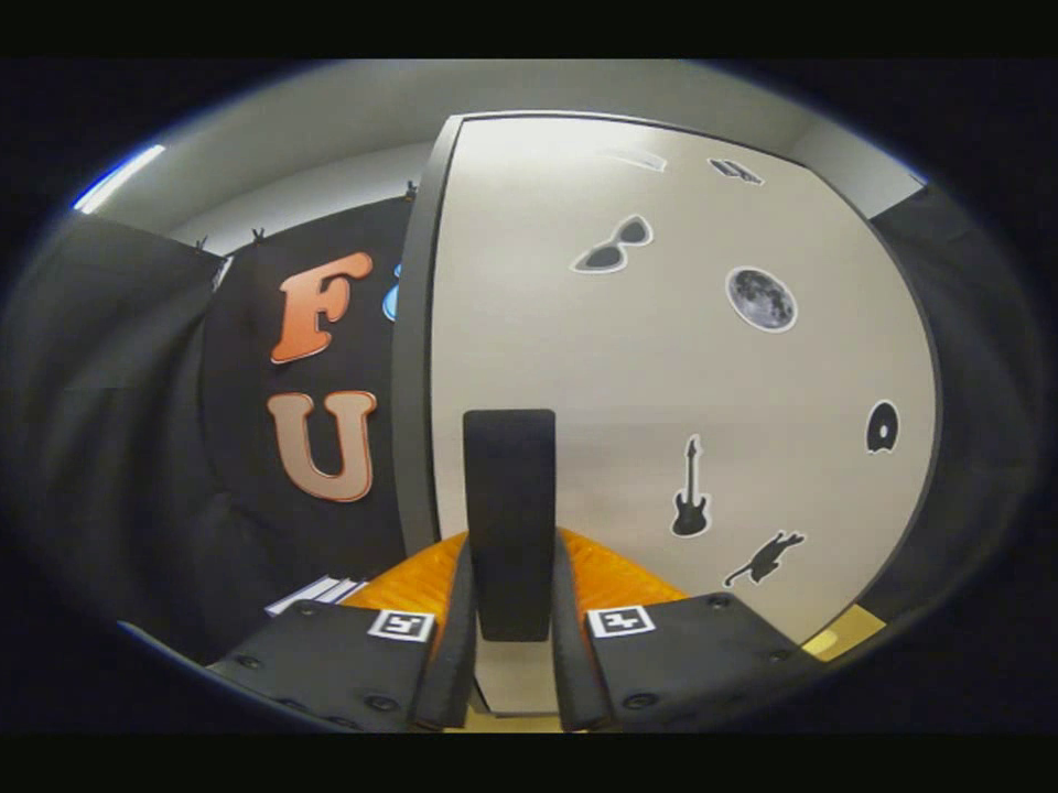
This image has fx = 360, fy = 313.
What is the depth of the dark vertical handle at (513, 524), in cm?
12.6
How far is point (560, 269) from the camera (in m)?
0.177
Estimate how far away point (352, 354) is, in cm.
65.2
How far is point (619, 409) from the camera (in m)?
0.168
